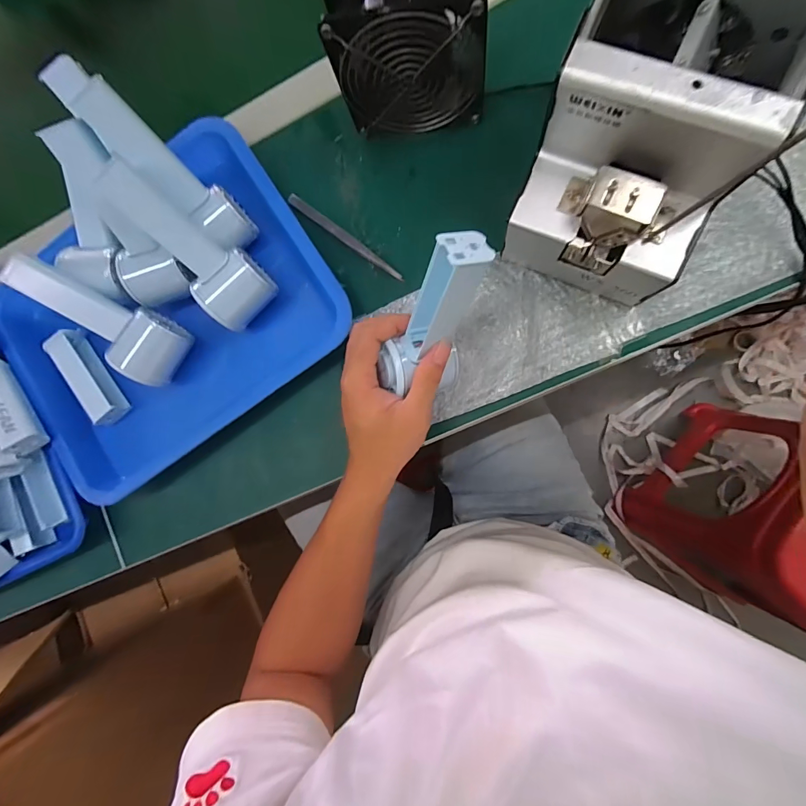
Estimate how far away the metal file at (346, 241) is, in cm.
39.1
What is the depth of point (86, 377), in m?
0.400
